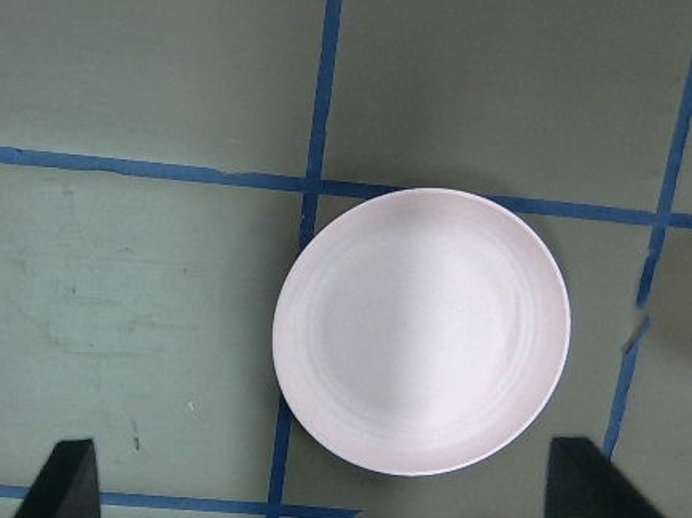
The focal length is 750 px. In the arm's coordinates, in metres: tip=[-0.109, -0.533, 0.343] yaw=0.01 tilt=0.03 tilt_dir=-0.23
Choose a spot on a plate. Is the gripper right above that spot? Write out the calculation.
Plate: at (421, 325)
Where the gripper would land: (280, 222)
Gap right in the picture ~ 0.097 m
Gap up in the picture ~ -0.073 m
Picture right, in the arm's axes = (cos(yaw), sin(yaw)) = (cos(0.01), sin(0.01)) = (1.000, 0.010)
Picture up, in the arm's axes = (-sin(yaw), cos(yaw)) = (-0.010, 1.000)
Move = gap right * picture right + gap up * picture up = 0.097 * (1.000, 0.010) + (-0.073) * (-0.010, 1.000) = (0.098, -0.072) m
Goal = tip + move = (-0.109, -0.533) + (0.098, -0.072) = (-0.011, -0.605) m
Length of the move = sqrt(0.098**2 + (-0.072)**2) = 0.122 m
Lined up (within 0.02 m)? 0.122 >= 0.02, so no
